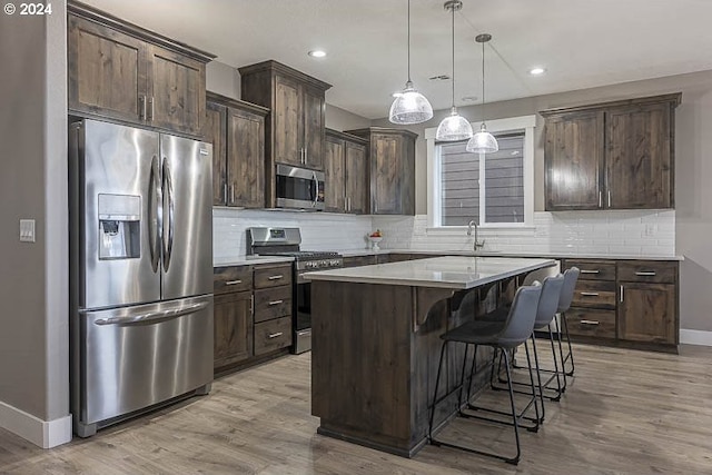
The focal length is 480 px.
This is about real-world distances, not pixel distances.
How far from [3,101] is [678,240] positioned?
6.01 metres

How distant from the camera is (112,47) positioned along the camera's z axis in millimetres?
3047

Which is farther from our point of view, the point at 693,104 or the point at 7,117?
the point at 693,104

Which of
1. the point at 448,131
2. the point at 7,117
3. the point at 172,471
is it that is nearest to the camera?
the point at 172,471

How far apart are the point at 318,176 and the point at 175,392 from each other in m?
2.89

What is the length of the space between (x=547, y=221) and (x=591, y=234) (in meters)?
0.50

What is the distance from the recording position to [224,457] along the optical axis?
252 cm

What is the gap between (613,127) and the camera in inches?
202

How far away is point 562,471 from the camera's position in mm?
2338

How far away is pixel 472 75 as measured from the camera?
5.08 meters

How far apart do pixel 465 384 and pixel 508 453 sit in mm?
732

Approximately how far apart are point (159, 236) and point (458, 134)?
86.6 inches

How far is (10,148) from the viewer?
2898 mm

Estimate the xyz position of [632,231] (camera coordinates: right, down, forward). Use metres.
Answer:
(3.05, -0.06, 5.33)

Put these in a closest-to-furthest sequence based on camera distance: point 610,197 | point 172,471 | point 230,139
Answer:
point 172,471 < point 230,139 < point 610,197

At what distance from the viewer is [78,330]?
2.73 m

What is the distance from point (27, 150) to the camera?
2.78 meters

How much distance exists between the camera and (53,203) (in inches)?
105

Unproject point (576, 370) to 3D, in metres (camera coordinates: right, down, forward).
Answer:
(1.85, 1.12, 4.05)

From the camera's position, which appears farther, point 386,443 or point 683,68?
point 683,68

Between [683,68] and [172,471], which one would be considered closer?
[172,471]

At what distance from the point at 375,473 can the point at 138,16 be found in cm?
360

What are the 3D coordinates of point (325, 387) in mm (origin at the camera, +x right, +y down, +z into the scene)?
(-176, 862, 2771)
